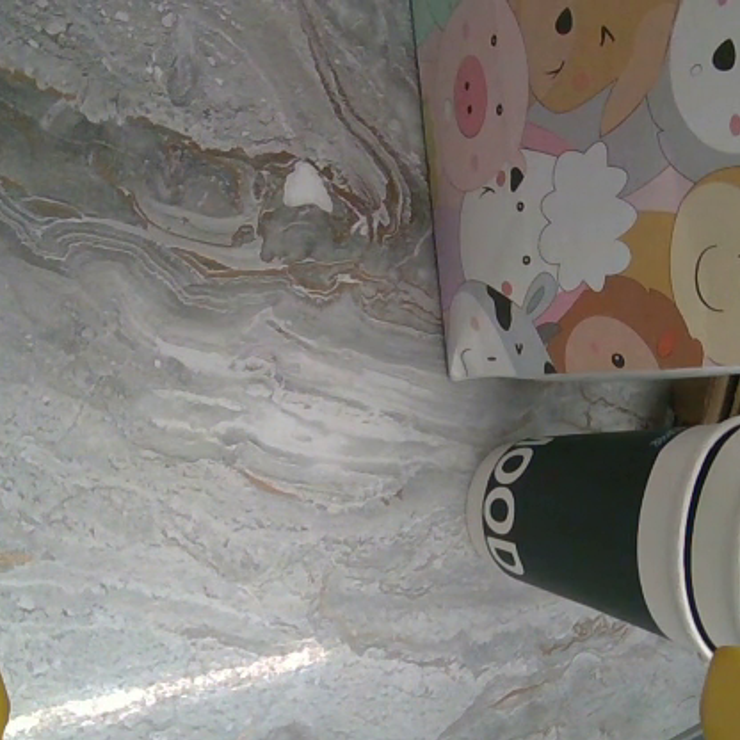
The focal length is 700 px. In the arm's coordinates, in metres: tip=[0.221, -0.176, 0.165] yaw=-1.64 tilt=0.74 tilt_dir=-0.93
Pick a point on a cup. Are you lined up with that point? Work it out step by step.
Cup: pixel (687, 536)
Where the gripper would land if it went straight down: (72, 541)
Error right in the picture: about 0.159 m
Error up in the picture: about 0.002 m
Picture right, in the arm's axes = (cos(yaw), sin(yaw)) = (cos(-1.64), sin(-1.64)) = (-0.069, -0.998)
Picture up, in the arm's axes = (-sin(yaw), cos(yaw)) = (0.998, -0.069)
Move = error right * picture right + error up * picture up = 0.159 * (-0.069, -0.998) + 0.002 * (0.998, -0.069) = (-0.009, -0.159) m
Goal = tip + move = (0.221, -0.176) + (-0.009, -0.159) = (0.212, -0.335) m
Length of the move = sqrt((-0.009)^2 + (-0.159)^2) = 0.159 m
Lined up (within 0.02 m)? 0.159 >= 0.02, so no
